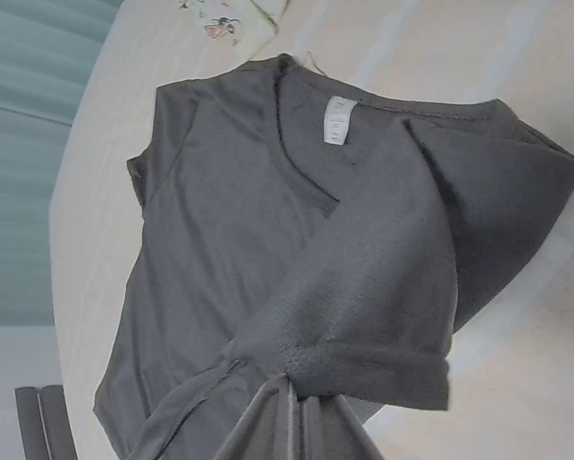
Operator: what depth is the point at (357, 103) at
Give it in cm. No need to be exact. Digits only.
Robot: 19
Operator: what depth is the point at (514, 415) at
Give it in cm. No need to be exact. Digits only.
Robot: 12
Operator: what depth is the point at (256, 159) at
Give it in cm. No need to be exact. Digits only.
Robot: 25
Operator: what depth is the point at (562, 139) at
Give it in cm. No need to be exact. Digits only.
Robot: 11
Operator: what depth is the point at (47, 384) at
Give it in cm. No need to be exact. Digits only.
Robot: 173
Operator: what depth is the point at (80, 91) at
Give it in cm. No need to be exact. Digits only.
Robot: 130
